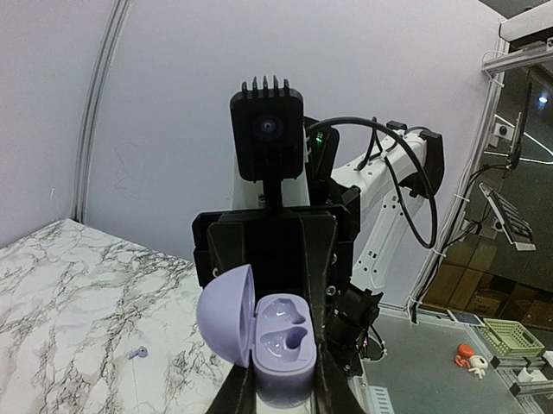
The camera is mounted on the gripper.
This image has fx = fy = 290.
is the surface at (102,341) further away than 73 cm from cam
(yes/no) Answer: No.
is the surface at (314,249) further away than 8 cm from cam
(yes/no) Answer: Yes.
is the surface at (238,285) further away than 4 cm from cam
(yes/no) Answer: Yes.
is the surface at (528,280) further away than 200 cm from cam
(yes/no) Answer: Yes.
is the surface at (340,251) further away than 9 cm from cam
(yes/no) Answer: Yes.
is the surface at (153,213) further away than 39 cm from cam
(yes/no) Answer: Yes.
